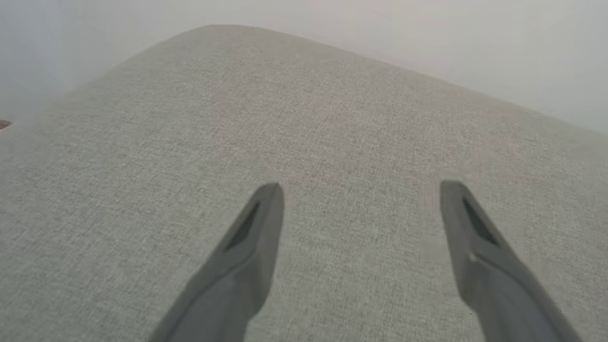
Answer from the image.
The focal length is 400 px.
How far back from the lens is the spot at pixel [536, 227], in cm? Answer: The camera is 25.2 centimetres from the spot at pixel [536, 227].
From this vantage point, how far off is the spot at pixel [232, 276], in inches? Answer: 3.1 inches or so.
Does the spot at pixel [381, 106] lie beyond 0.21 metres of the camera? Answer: yes
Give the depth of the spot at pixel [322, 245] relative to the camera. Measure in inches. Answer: 9.5 inches, roughly.
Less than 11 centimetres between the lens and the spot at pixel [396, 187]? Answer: no
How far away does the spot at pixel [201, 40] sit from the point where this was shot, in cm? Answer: The depth is 41.9 centimetres.
